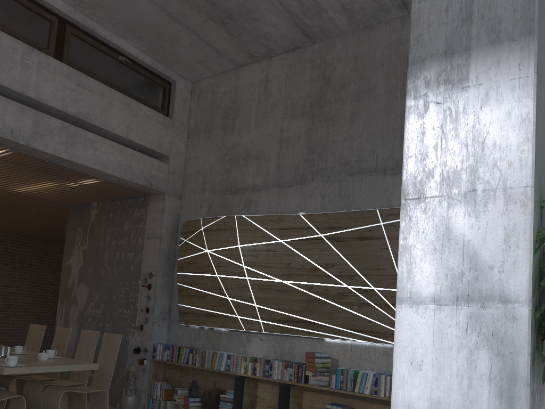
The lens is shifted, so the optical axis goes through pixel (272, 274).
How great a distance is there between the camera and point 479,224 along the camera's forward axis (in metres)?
1.46

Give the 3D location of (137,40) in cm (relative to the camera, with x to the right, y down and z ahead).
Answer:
(-184, -318, 635)

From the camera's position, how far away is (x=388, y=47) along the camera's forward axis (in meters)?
5.50

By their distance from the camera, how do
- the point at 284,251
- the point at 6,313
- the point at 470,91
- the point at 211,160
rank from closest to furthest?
the point at 470,91
the point at 284,251
the point at 211,160
the point at 6,313

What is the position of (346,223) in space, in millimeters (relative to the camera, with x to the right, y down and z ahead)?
(877, -601, 5515)

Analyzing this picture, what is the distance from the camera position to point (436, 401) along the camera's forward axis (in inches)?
58.2

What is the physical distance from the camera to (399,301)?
1.58 metres

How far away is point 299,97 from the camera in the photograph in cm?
616

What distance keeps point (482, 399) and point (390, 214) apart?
13.2ft

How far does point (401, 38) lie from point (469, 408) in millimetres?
5177

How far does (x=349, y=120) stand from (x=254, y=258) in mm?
2069

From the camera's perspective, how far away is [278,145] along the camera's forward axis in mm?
6266

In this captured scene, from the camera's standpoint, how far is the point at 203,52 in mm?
6515

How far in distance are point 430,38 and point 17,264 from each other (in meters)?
13.6

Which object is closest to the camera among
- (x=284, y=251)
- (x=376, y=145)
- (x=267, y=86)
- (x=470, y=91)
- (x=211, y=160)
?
(x=470, y=91)

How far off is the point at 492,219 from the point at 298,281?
14.2ft

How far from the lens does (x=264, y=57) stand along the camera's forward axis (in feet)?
21.4

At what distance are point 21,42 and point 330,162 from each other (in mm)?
3773

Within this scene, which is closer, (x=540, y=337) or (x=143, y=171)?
(x=540, y=337)

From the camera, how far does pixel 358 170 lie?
18.2 feet

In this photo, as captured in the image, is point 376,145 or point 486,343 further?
point 376,145

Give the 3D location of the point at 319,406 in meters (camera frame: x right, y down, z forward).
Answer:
(0.55, 1.54, 5.46)

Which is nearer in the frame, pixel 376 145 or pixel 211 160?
pixel 376 145
